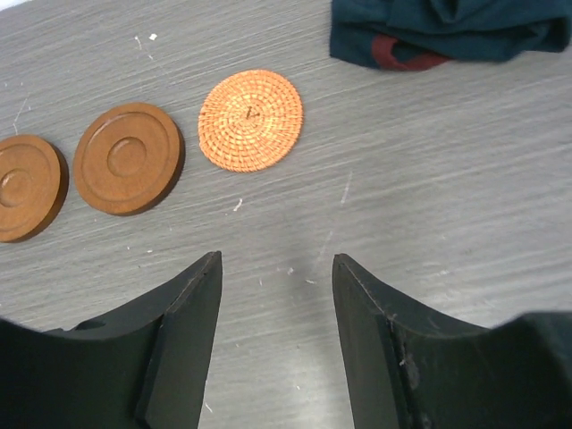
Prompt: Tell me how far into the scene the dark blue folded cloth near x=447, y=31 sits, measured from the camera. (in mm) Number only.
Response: 258

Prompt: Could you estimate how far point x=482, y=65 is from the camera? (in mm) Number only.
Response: 289

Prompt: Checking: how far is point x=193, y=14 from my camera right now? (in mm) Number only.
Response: 359

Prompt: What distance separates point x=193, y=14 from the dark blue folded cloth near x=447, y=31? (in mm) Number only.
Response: 247

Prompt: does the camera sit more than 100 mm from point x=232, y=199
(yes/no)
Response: Yes.

